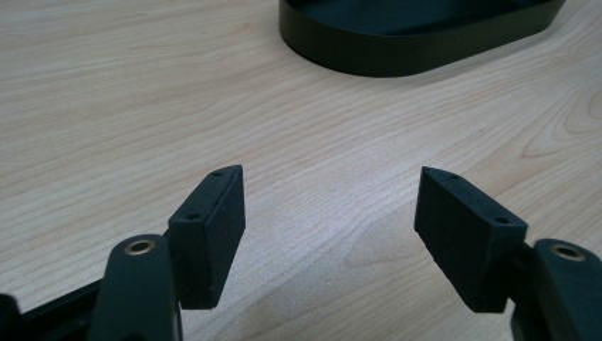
> What's the camera's distance to the spot at 318,189?
a: 4.9 centimeters
b: 8.8 centimeters
c: 15.8 centimeters
d: 28.3 centimeters
c
> Report the depth value at the spot at 506,181.
a: 16.6 centimeters
b: 30.5 centimeters
a
> Please compute the straight-line distance between the spot at 277,77 and the spot at 506,181.
a: 8.3 centimeters
b: 30.0 centimeters
c: 15.7 centimeters
d: 57.1 centimeters
c
> Tell me how far into the scene the spot at 277,77 sits, measured from the camera.
a: 42.8 centimeters
b: 160.5 centimeters
c: 82.9 centimeters
d: 22.1 centimeters
d
> The spot at 308,206 or the spot at 520,85: which one is farther away from the camera?
a: the spot at 520,85
b: the spot at 308,206
a
